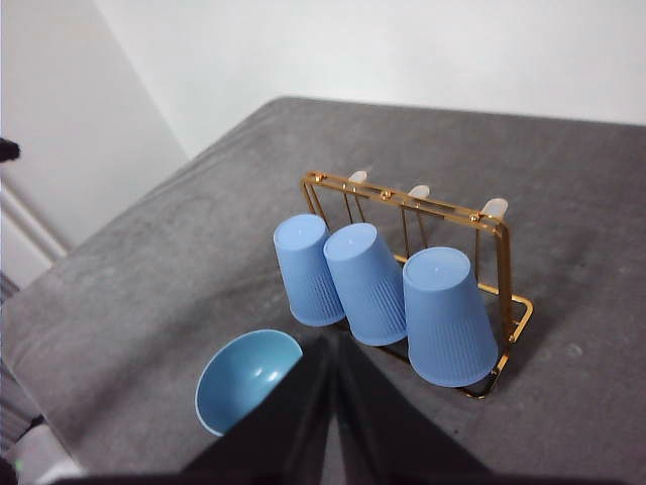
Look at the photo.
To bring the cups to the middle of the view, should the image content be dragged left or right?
Left

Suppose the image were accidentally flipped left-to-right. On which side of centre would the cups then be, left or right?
Left

